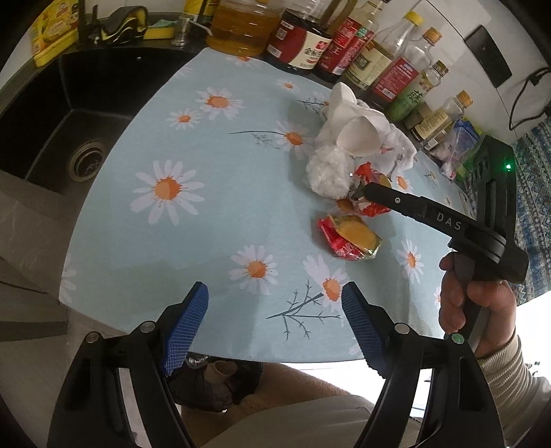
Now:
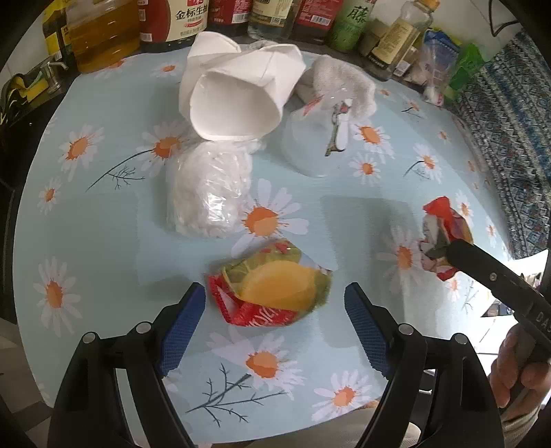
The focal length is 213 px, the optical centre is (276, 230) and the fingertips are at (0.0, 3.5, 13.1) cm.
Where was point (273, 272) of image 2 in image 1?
[356, 226]
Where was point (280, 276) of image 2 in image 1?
[359, 229]
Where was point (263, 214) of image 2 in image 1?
[346, 201]
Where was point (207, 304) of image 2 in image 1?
[310, 236]
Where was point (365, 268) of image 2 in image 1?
[391, 254]
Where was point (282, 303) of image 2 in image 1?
[359, 243]
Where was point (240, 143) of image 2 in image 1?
[349, 157]
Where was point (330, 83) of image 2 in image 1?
[393, 142]
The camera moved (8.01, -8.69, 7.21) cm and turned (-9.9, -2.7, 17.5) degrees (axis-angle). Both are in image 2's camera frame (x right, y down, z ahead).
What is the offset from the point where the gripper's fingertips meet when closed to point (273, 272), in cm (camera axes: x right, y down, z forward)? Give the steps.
Match in image 1: (356, 226)
Lens distortion: small
With the camera's turn undone = (356, 226) rotated by (9.9, 2.7, -17.5) degrees = (359, 162)
Shift in y = 162 - 272 = -110 px
Pixels from centre = 162 - 230 = -68 px
Depth = (focal length × move down - pixels from centre × move ahead) / shift = (213 × (-8.69) - (-68) × 7.21) / (-110) = (-1850.97 - (-490.28)) / (-110) = -1360.69 / (-110) = 12.4 cm
Right of the camera = (x - centre x) × depth / focal length = (273 - 276) × 12.4 / 213 = -0.2 cm
Down from the camera = (y - centre y) × depth / focal length = (272 - 230) × 12.4 / 213 = 2.4 cm
Offset = (right, down, depth) - fingertips = (-0.2, 2.4, 12.4) - (0.0, 3.5, 13.1) = (-0.2, -1.1, -0.7) cm
Between the fingers? maybe
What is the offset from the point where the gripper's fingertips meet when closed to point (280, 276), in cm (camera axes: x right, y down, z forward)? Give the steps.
Match in image 1: (359, 229)
Lens distortion: small
With the camera's turn undone = (359, 229) rotated by (9.9, 2.7, -17.5) degrees = (363, 164)
Shift in y = 164 - 276 = -112 px
Pixels from centre = 164 - 230 = -66 px
Depth = (focal length × move down - pixels from centre × move ahead) / shift = (213 × (-8.69) - (-66) × 7.21) / (-112) = (-1850.97 - (-475.86)) / (-112) = -1375.11 / (-112) = 12.3 cm
Right of the camera = (x - centre x) × depth / focal length = (280 - 276) × 12.3 / 213 = 0.2 cm
Down from the camera = (y - centre y) × depth / focal length = (276 - 230) × 12.3 / 213 = 2.7 cm
Offset = (right, down, depth) - fingertips = (0.2, 2.7, 12.3) - (0.0, 3.5, 13.1) = (0.2, -0.8, -0.8) cm
Between the fingers? yes
